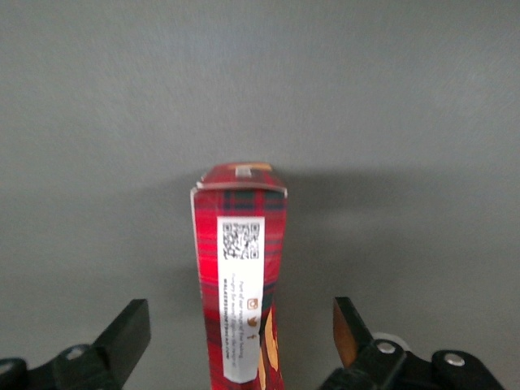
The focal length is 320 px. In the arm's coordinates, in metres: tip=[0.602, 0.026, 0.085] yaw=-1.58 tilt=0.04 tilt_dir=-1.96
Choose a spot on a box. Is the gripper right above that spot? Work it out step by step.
Box: pixel (240, 244)
Spot straight below the gripper: (239, 300)
Gap right in the picture ≈ 0.002 m
Gap up in the picture ≈ 0.039 m
Picture right, in the arm's axes = (cos(yaw), sin(yaw)) = (cos(-1.58), sin(-1.58)) = (-0.009, -1.000)
Picture up, in the arm's axes = (-sin(yaw), cos(yaw)) = (1.000, -0.009)
Move = gap right × picture right + gap up × picture up = 0.002 × (-0.009, -1.000) + 0.039 × (1.000, -0.009) = (0.039, -0.002) m
Target = tip + move = (0.602, 0.026) + (0.039, -0.002) = (0.641, 0.024) m
Distance to move = √(0.039² + (-0.002)²) = 0.039 m
Lined up (within 0.02 m)? 0.039 ≥ 0.02, so no
